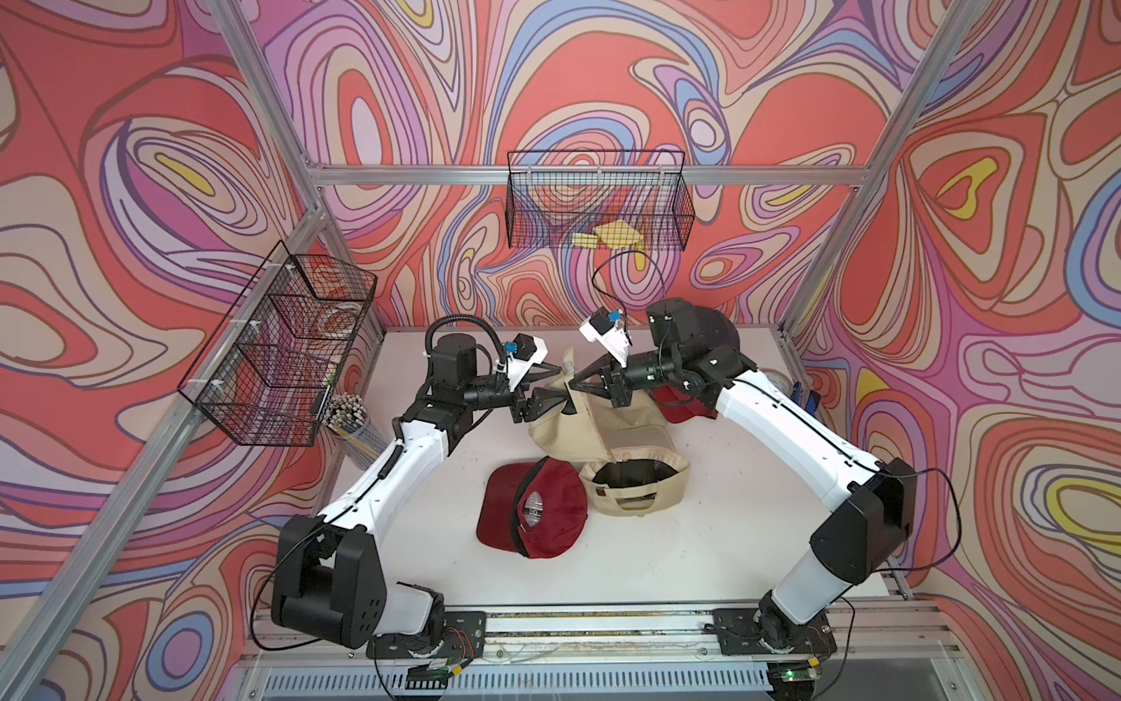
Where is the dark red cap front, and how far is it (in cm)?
(539, 509), 89.0 cm
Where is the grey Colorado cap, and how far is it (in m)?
(696, 327), 0.607 m
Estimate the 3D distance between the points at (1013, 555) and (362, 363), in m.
1.39
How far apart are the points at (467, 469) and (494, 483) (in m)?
0.09
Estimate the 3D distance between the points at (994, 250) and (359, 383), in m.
1.34
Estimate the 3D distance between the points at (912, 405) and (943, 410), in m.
0.07
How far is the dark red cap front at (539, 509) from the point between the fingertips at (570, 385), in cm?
32.1
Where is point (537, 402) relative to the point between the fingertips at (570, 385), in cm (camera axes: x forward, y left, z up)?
-4.5, 5.2, -2.5
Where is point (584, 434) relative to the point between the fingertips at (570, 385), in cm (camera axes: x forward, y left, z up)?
0.3, -2.5, -8.3
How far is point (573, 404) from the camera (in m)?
0.73
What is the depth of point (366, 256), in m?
1.08
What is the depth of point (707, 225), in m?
1.03
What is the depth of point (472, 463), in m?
0.97
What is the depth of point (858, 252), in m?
0.99
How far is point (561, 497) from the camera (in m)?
0.88
